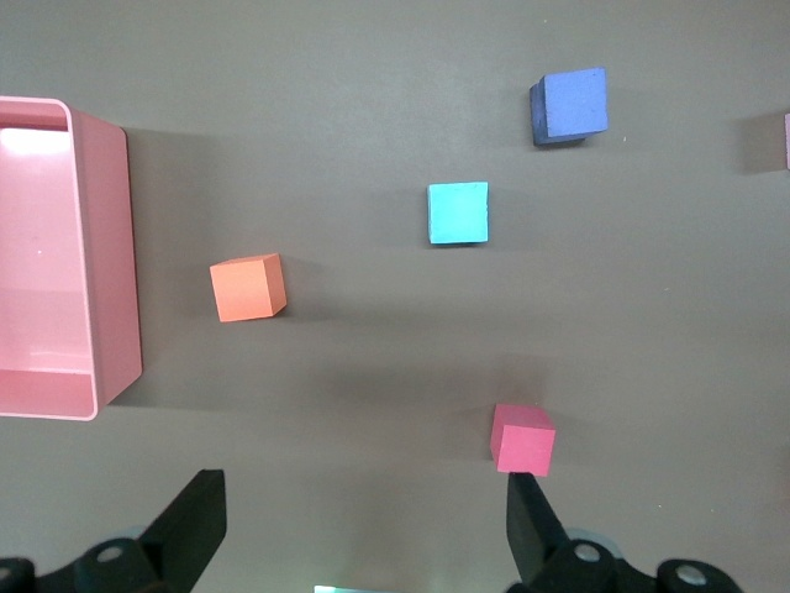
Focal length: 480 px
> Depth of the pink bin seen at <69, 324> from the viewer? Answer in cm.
~58.4 cm.
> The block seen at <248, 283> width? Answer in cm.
~7.6 cm.
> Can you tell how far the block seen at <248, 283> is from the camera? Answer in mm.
~511 mm.
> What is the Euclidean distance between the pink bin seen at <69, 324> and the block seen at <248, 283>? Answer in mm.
~260 mm.
